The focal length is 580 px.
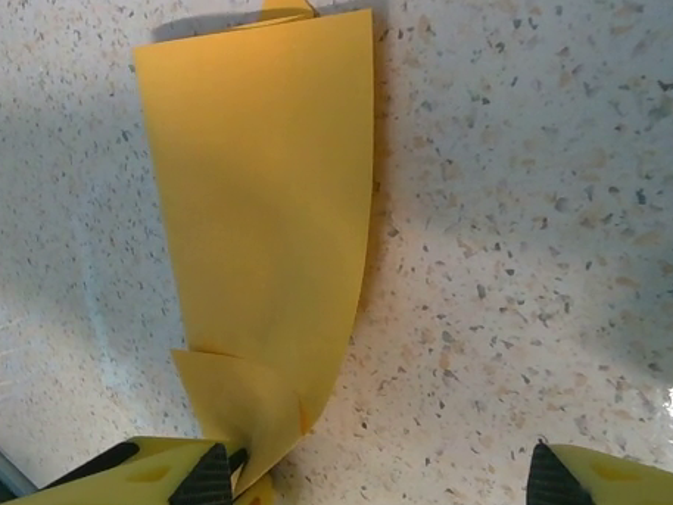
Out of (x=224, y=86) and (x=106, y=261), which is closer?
(x=224, y=86)

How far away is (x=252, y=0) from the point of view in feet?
0.504

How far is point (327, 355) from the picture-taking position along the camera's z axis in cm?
16.4

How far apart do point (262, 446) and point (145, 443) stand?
0.125ft

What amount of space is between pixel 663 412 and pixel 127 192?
197 millimetres

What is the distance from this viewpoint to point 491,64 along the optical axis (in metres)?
0.111

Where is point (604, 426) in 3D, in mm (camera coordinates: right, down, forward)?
(54, 35, 111)

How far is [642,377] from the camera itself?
10.4cm

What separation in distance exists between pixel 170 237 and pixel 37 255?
156 mm

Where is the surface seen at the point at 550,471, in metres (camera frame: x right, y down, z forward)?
(0.031, 0.032, 0.082)

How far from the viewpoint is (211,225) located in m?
0.186

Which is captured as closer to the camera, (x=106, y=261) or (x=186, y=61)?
(x=186, y=61)

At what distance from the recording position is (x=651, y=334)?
101mm

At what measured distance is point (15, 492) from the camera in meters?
0.520

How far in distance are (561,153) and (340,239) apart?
0.062 m

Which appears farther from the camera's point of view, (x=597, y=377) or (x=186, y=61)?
(x=186, y=61)

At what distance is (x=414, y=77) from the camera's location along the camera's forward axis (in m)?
0.124
